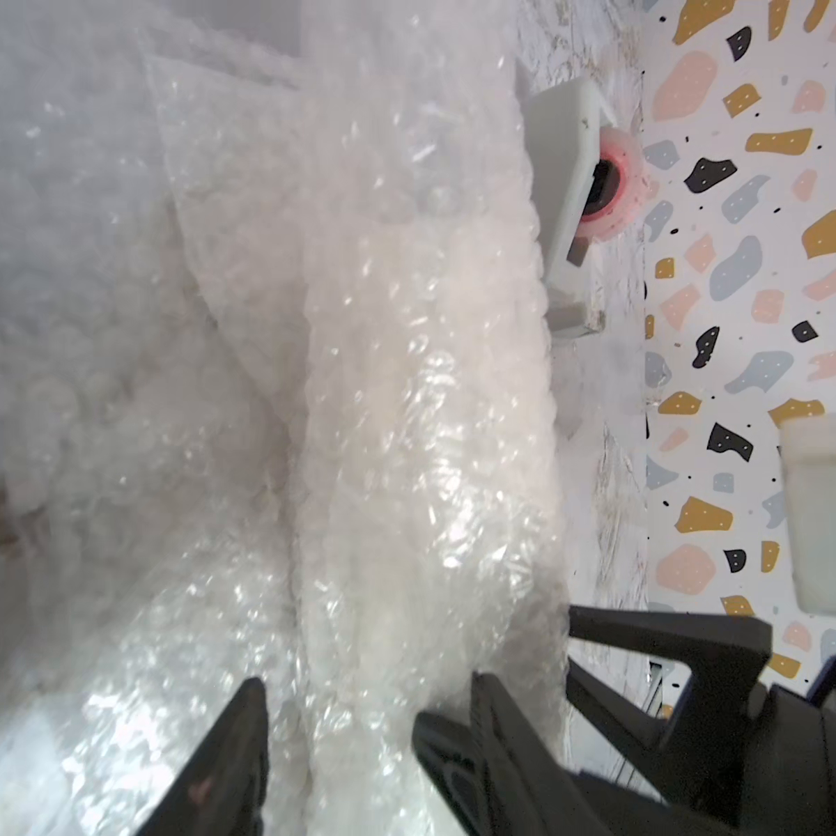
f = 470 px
Which gripper-frame move puts the fingers right at the white tape dispenser at (568,203)?

91 mm right; 76 mm up; 182 mm forward

